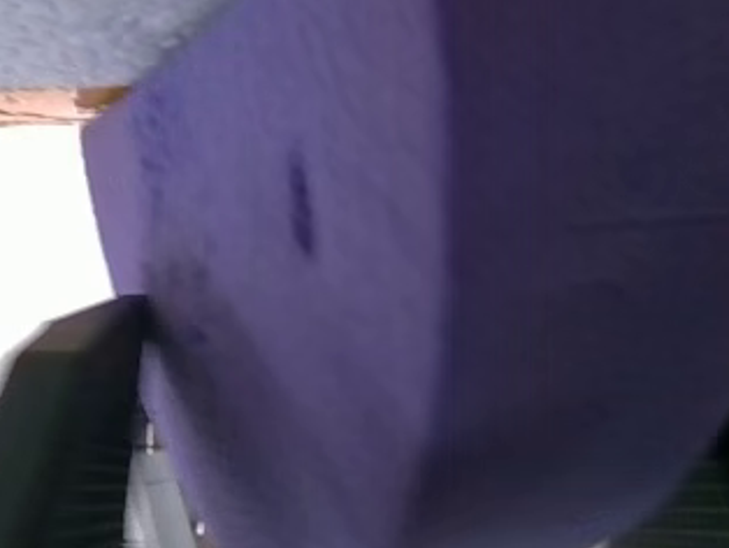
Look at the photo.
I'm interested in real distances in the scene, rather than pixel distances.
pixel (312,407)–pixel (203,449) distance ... 3.1 cm
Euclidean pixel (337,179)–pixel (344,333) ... 1.1 cm
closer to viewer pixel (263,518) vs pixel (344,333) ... Pixel (344,333)
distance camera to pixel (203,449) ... 9.8 cm
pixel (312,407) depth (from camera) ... 7.1 cm
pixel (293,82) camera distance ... 6.3 cm
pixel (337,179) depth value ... 6.2 cm
